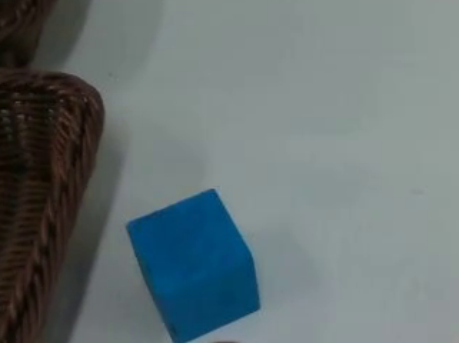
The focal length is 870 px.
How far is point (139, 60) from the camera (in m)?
0.580
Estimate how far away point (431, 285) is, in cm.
46.1
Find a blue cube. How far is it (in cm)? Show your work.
Pixel: (193, 266)
Edge pixels: (171, 205), (224, 326)
Span in the image = √((224 - 171)² + (326 - 205)²) = 132 px
Real span ≈ 6.9 cm
Depth = focal length × real span / span in the image = 870 × 6.9 / 132 = 45.5 cm
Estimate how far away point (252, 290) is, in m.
0.439
